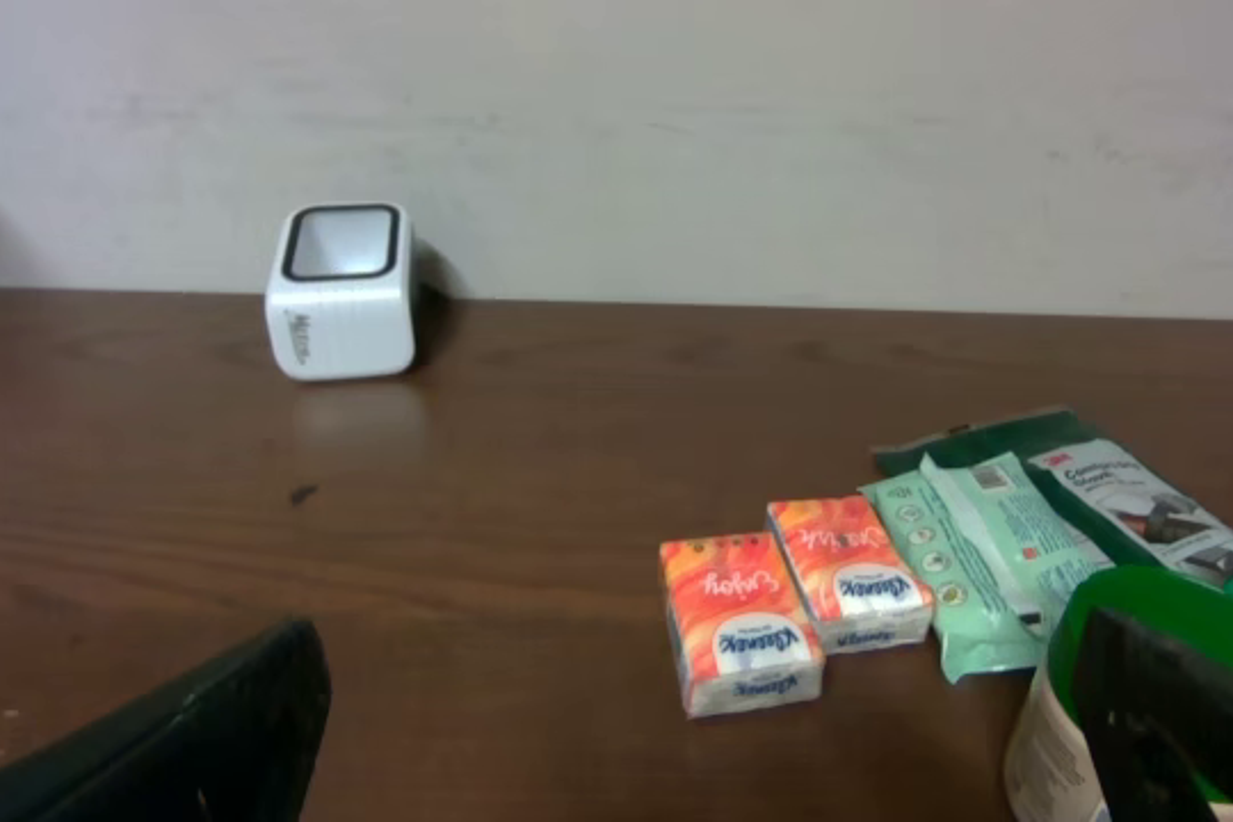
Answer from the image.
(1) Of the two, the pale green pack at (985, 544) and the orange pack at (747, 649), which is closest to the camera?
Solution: Looks like the orange pack.
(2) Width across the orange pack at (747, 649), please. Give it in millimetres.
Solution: Something like 52 mm.
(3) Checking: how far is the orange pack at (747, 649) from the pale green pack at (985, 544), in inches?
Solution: About 5.0 in.
